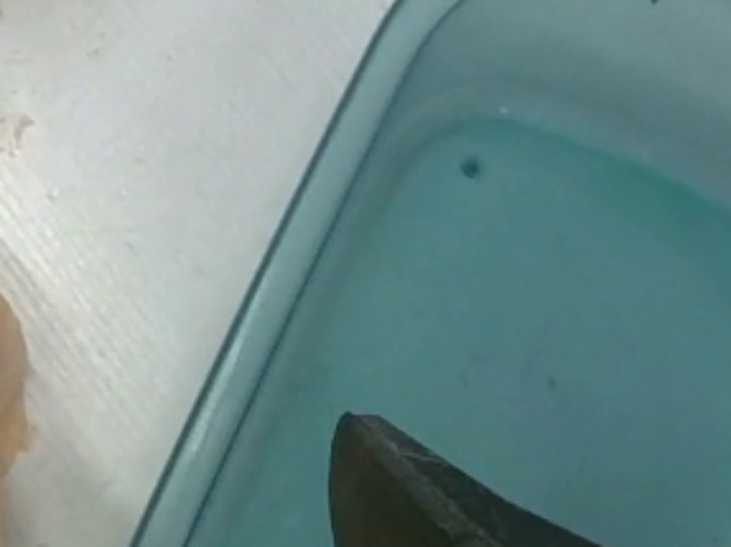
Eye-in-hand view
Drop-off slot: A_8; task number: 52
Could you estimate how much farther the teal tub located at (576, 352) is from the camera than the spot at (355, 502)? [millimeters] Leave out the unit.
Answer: 293
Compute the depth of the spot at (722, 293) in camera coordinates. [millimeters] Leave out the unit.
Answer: 448
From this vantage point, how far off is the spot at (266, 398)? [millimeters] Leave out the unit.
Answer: 393
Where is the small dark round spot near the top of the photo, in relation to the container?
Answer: The small dark spot is inside the container, near its corner.
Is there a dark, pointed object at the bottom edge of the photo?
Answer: Yes, a dark, pointed object comes in from the bottom edge.
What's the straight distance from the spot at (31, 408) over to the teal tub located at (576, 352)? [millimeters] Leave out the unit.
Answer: 199
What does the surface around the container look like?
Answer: It is a pale, whitish surface with faint lines and some marks on it.
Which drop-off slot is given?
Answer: The drop-off slot is A_8.
